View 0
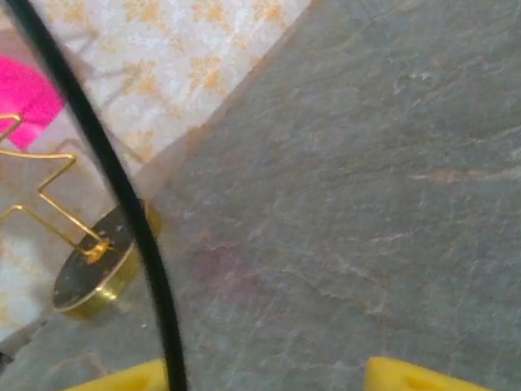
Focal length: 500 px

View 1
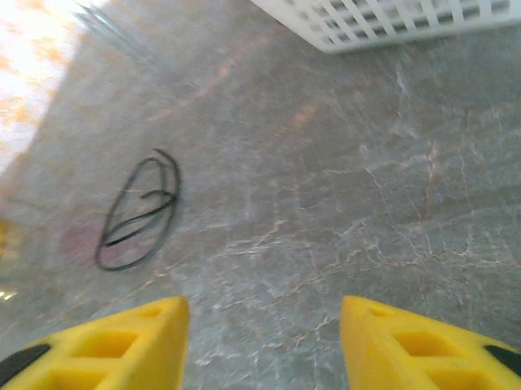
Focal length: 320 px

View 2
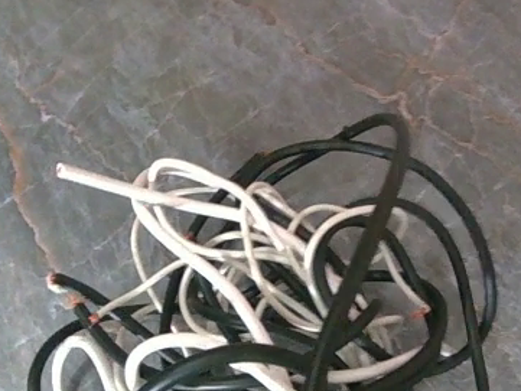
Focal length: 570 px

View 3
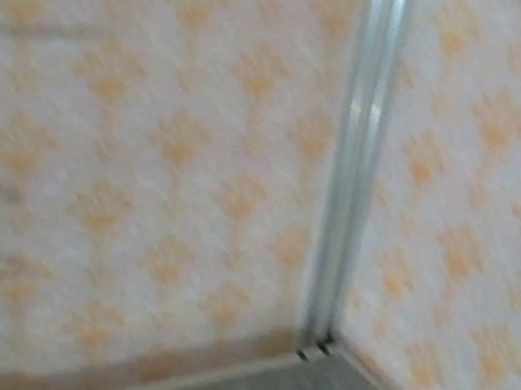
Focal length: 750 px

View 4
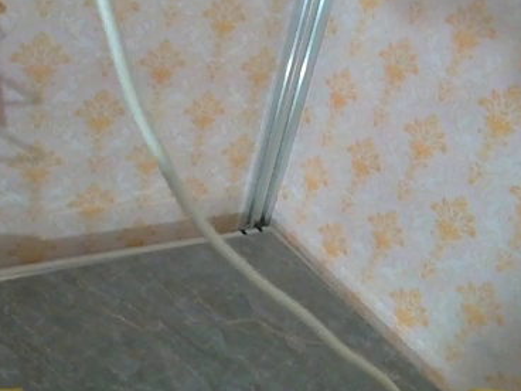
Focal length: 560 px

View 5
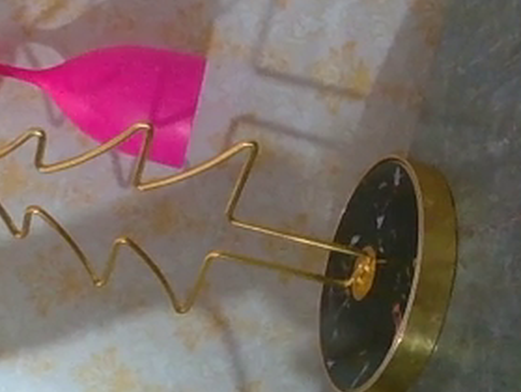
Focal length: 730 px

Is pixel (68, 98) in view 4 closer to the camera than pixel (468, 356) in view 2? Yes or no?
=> no
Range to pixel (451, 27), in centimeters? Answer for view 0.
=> 43cm
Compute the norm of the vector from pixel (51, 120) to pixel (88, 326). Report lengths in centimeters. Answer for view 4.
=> 23cm
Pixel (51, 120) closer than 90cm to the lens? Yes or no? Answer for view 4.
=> yes
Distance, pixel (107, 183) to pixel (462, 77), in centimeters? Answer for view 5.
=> 27cm
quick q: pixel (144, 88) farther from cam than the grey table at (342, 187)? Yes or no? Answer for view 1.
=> yes
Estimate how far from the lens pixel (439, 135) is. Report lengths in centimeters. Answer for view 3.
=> 69cm
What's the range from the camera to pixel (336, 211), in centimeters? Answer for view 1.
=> 17cm
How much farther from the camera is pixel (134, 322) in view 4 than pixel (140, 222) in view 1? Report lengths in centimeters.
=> 31cm
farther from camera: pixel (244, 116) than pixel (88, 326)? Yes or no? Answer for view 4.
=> yes
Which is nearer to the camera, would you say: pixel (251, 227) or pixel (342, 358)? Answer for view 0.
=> pixel (342, 358)
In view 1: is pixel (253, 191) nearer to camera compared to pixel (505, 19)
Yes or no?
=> no
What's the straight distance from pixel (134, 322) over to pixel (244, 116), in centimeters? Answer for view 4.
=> 33cm
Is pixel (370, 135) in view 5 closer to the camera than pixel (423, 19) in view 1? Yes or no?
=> no
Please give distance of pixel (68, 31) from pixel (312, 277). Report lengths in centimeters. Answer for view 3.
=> 38cm
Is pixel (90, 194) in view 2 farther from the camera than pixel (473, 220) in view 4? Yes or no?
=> no
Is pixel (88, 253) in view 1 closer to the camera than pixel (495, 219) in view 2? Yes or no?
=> no
